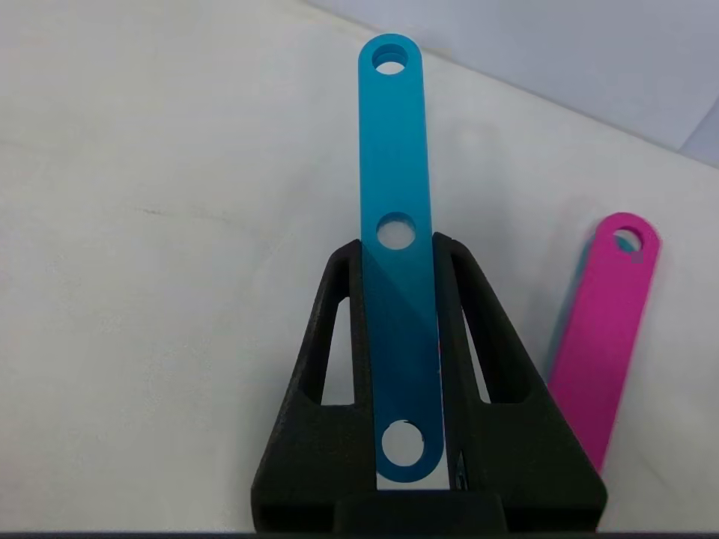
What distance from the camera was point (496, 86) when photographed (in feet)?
0.606

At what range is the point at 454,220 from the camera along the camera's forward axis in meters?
0.167

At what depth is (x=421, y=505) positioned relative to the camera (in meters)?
0.066

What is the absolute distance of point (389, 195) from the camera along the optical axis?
0.418 ft

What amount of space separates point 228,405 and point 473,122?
0.129 m

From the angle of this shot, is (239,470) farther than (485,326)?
Yes

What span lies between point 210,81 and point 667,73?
6.36 inches

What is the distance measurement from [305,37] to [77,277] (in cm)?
12.1

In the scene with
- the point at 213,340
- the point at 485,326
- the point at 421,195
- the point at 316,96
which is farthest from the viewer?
the point at 316,96

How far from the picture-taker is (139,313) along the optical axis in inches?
6.02

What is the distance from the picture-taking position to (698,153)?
17.5cm

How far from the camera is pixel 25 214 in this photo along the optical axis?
0.534 feet

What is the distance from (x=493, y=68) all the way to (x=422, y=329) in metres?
0.115

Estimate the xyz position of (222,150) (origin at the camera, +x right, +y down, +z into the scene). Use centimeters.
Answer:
(-4.8, -4.2, 17.3)

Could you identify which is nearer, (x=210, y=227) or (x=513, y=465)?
(x=513, y=465)

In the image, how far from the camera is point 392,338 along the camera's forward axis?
12.0cm

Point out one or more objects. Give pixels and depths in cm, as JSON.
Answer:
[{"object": "blue flat holed bar", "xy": [395, 223], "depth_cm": 12.9}]

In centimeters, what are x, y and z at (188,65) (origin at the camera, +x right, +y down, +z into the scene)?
(-6.5, -7.7, 18.4)
